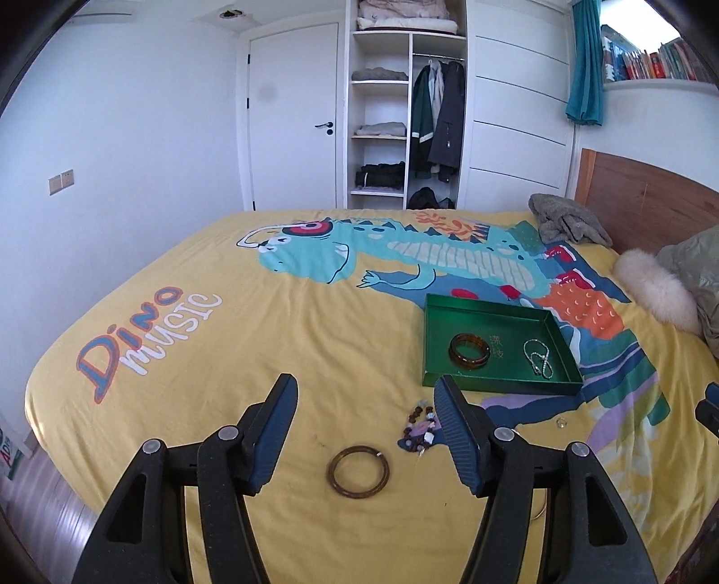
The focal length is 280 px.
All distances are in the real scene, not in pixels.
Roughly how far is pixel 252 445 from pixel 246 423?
0.45 inches

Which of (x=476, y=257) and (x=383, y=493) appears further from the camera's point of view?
(x=476, y=257)

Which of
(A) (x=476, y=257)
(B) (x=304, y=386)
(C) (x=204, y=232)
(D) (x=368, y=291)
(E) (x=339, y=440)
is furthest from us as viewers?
(C) (x=204, y=232)

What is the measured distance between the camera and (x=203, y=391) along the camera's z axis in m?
0.37

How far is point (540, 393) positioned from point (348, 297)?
434 mm

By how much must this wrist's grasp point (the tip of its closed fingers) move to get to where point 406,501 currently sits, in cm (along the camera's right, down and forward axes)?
(4.9, 19.9, 13.9)

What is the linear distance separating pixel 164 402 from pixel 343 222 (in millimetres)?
891

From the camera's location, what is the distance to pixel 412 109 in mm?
1353

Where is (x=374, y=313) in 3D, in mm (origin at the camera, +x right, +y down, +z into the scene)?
(18, 15, 563)

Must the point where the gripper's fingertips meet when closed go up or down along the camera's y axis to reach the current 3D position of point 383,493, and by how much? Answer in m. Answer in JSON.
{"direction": "down", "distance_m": 0.193}

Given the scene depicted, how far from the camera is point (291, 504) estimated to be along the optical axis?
256 mm

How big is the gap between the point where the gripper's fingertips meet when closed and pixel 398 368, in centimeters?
32.6

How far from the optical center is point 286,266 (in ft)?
2.37

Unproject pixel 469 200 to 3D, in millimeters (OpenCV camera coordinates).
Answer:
(637, -649, 1532)

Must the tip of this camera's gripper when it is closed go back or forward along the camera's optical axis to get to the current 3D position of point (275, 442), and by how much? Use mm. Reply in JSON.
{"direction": "back", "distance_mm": 46}

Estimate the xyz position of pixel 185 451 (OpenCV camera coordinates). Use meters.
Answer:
(-0.058, 0.047, 0.066)

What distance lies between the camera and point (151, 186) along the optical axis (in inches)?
50.26

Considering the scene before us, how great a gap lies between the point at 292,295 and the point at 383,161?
1.75m

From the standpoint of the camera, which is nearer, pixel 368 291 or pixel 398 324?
pixel 398 324

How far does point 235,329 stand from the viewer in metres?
0.51

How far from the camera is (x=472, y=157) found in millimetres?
1383

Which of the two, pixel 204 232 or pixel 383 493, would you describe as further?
pixel 204 232

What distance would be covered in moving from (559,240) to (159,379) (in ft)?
3.99

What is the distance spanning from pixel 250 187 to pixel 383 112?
1.38m

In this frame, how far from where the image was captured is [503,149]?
1.30 metres

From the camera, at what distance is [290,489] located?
0.27 meters

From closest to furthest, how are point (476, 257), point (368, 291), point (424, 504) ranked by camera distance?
point (424, 504), point (368, 291), point (476, 257)
